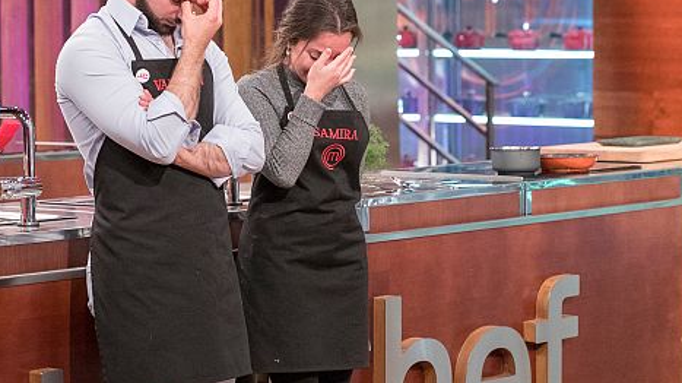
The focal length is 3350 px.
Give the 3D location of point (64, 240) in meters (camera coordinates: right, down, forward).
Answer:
(-0.56, 0.10, 6.84)

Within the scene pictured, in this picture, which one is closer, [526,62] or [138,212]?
[138,212]

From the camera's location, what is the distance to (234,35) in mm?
13206

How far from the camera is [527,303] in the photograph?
8813 millimetres

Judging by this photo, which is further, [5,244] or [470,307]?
[470,307]

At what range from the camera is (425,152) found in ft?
74.9

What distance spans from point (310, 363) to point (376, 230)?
99cm

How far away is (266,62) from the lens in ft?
24.6

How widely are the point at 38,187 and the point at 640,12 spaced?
9853 millimetres

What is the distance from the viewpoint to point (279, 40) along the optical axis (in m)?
7.38

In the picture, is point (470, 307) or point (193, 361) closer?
point (193, 361)

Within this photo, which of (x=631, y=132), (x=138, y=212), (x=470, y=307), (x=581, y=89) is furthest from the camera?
(x=581, y=89)

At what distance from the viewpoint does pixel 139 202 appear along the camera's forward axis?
247 inches

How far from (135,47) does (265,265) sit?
0.87m

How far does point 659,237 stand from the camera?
9388 millimetres

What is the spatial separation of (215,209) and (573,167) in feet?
9.47

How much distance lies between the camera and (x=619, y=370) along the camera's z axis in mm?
9243

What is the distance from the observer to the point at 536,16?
21852 mm

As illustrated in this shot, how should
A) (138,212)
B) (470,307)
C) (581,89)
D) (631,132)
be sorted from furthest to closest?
1. (581,89)
2. (631,132)
3. (470,307)
4. (138,212)

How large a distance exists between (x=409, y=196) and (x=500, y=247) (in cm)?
48

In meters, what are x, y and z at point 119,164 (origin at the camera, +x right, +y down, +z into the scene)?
(-0.42, -0.05, 6.30)

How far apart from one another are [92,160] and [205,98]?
30 centimetres

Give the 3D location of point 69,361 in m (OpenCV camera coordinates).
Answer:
(-0.56, 0.35, 6.89)
